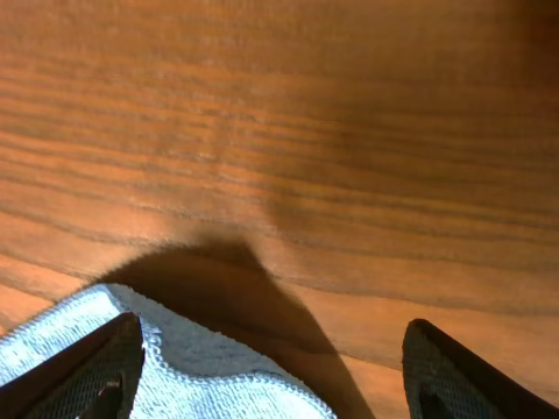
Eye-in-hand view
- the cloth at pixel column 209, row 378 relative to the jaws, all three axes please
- Left by 24 mm, then down by 47 mm, then forward by 31 mm.
